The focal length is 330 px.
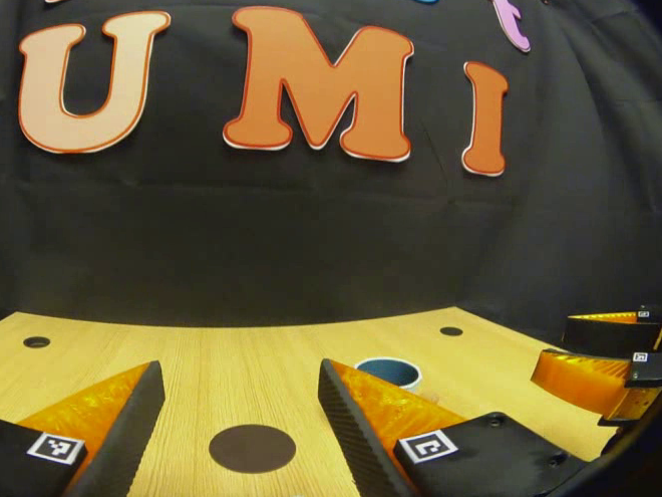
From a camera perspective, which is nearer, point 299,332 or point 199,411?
point 199,411

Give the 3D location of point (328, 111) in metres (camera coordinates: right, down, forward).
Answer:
(0.010, -0.336, 0.651)

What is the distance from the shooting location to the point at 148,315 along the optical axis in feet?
1.809

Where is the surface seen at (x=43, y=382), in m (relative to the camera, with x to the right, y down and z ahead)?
(-0.363, 0.225, 0.268)

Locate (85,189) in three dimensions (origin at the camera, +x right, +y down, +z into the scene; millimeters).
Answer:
(-459, -126, 469)

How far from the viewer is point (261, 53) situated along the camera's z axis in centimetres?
57.8

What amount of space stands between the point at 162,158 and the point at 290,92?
319mm

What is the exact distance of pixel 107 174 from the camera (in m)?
0.498

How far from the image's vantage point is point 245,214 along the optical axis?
0.587 meters

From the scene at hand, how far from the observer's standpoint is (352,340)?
609 mm

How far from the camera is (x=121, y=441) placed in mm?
68

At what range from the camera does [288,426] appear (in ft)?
1.092

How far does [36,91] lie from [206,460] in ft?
2.796

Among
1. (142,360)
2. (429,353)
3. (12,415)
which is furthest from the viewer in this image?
(429,353)

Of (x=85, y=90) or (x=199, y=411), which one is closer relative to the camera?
(x=199, y=411)

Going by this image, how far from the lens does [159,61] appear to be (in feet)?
1.636

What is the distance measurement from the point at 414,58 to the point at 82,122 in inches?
32.11

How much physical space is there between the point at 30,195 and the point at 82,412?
64.6 cm

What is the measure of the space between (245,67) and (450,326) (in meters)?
0.795

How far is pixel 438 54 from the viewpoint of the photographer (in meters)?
0.700

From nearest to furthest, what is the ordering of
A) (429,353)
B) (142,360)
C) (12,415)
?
(12,415) → (142,360) → (429,353)

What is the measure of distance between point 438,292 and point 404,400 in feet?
2.437
